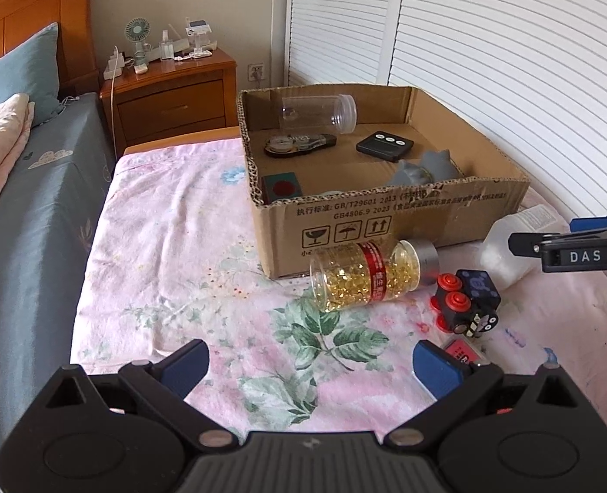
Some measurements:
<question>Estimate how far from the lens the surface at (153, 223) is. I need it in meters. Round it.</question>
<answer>~0.30 meters</answer>
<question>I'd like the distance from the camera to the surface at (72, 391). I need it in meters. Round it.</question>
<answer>~0.07 meters</answer>
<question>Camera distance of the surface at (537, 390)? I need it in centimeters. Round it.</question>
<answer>~6 centimeters</answer>
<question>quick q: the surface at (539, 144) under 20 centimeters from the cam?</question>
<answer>no</answer>
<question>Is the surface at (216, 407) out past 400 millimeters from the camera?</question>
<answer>no</answer>
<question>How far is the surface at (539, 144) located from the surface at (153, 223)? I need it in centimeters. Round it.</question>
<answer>~61 centimeters</answer>
